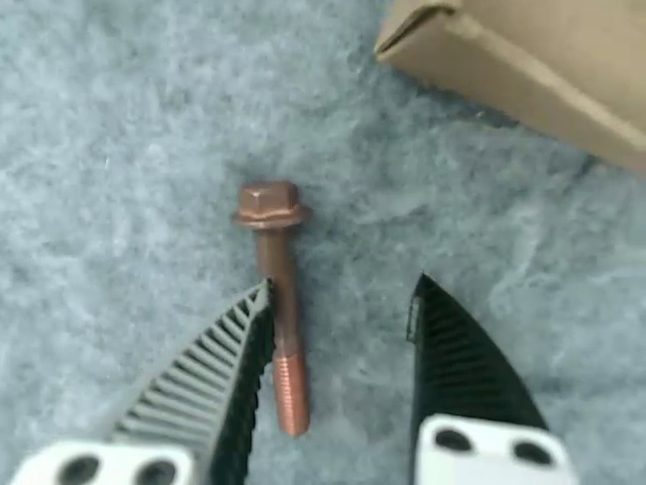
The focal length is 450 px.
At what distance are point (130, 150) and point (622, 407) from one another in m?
0.17

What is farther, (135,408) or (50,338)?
(50,338)

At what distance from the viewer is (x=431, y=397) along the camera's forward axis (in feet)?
0.28

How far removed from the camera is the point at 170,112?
11.5 cm

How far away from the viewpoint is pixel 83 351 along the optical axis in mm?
123

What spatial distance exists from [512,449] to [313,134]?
84mm

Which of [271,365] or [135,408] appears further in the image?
[271,365]

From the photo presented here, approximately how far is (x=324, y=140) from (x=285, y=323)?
1.95 inches

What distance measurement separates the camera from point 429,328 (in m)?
0.10

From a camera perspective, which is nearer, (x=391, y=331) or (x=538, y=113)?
(x=538, y=113)

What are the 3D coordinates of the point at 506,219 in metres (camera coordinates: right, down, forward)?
(0.052, -0.007, 0.130)

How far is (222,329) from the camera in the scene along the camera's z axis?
0.10 metres

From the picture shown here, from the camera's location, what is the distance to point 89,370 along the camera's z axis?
0.12 metres

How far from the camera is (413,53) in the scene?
9.8 centimetres

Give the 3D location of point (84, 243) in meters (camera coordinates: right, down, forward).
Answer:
(-0.062, 0.000, 0.118)

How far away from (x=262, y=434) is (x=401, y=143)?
0.302 feet

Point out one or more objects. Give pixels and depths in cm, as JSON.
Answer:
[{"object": "copper flange bolt", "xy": [280, 293], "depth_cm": 12.0}]

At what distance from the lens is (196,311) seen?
0.408 feet
